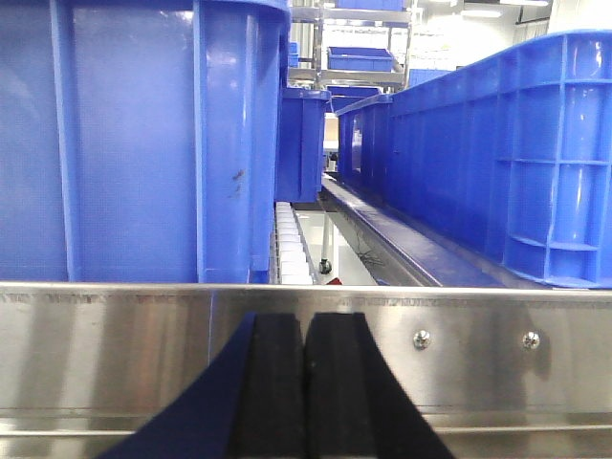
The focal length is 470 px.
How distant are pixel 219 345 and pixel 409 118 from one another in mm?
434

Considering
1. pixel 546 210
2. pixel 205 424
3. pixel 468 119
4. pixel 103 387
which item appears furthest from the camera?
pixel 468 119

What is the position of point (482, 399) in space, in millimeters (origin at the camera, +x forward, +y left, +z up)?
(252, -99, -101)

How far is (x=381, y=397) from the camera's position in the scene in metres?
0.081

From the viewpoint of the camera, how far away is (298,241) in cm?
48.0

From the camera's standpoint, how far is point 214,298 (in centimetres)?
23.7

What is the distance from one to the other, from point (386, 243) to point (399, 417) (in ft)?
1.284

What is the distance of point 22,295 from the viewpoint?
22.7cm

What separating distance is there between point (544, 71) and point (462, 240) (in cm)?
17.3

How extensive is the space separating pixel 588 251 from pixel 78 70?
31.2cm

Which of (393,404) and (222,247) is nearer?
(393,404)

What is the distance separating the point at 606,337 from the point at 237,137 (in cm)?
22.3

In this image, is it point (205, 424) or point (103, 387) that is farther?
point (103, 387)

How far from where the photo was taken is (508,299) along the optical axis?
0.834ft

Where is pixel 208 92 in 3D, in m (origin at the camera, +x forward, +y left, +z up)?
(0.236, 0.043, 0.059)

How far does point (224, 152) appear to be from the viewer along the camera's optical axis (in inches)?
9.65

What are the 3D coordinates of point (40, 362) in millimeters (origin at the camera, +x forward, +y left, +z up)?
(230, 123, -74)

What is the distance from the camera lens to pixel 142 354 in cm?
23.4

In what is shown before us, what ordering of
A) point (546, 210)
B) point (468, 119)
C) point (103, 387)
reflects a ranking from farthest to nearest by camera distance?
point (468, 119) → point (546, 210) → point (103, 387)

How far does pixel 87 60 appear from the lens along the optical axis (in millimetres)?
228

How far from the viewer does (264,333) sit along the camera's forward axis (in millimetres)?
102

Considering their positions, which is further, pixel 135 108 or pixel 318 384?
pixel 135 108
